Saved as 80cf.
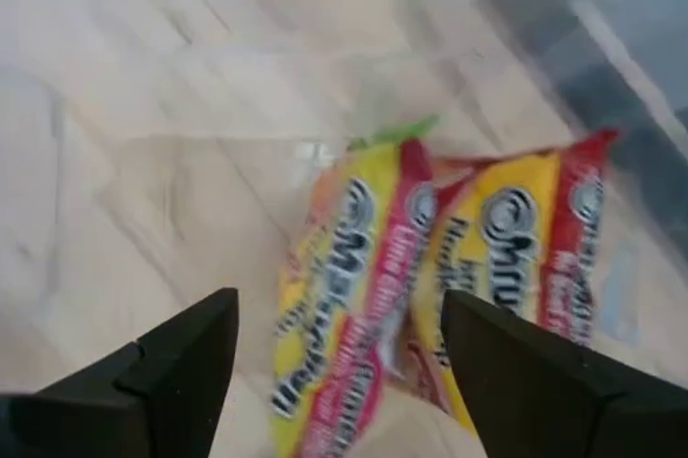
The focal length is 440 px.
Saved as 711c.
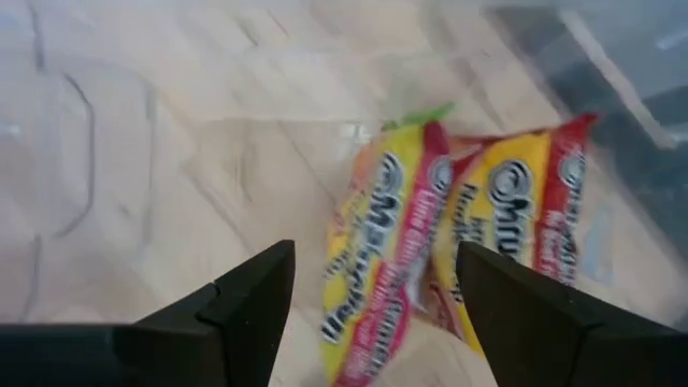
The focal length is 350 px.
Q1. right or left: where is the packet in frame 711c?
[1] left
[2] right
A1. 2

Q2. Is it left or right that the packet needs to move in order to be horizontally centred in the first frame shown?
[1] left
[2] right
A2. 1

